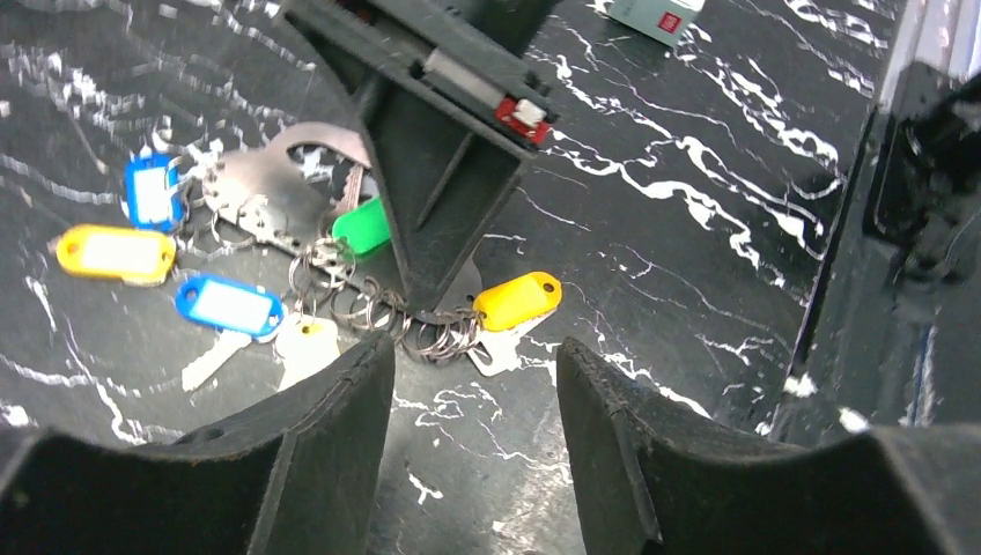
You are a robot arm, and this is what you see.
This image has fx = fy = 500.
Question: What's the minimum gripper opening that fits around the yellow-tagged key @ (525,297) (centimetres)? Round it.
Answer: 2 cm

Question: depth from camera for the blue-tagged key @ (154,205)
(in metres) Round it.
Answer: 0.24 m

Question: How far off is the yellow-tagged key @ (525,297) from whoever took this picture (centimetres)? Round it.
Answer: 25 cm

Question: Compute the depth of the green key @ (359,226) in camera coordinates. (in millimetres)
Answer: 246 mm

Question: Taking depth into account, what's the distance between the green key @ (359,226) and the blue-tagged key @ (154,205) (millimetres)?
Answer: 97 mm

